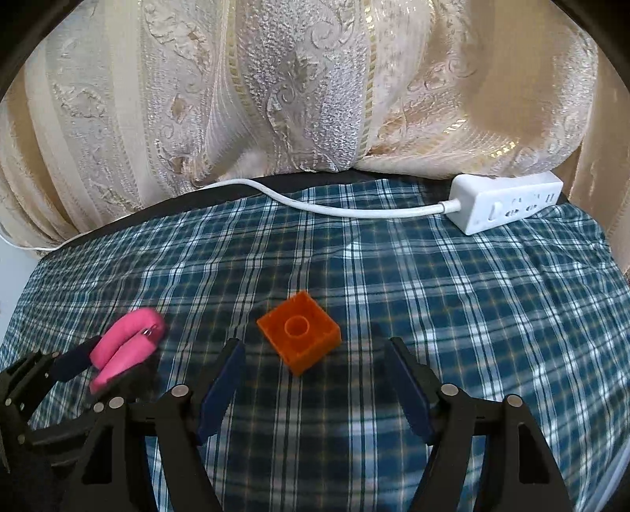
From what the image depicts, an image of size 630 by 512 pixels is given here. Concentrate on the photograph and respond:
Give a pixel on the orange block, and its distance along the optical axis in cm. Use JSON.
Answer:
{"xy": [299, 332], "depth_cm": 11.9}

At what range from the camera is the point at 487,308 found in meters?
0.130

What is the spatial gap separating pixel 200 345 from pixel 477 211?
224mm

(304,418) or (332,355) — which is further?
(332,355)

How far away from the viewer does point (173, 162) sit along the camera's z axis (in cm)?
23.8

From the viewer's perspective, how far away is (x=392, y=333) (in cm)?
13.2

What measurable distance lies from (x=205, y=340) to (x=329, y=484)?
115 mm

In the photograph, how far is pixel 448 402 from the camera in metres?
0.065

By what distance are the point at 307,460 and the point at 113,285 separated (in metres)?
0.253

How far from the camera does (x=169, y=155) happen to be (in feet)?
0.743

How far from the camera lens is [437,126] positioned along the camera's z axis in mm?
185

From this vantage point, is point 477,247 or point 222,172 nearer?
point 477,247

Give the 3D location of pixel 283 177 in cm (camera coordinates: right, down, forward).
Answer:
(-3.7, -11.3, 25.7)

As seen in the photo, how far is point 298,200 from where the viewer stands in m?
0.233

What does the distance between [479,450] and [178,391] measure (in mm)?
140

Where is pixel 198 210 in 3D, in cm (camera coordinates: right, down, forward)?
(-14.0, -7.9, 25.7)

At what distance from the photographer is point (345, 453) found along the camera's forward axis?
0.094 metres

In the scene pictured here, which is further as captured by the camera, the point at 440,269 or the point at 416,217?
the point at 416,217
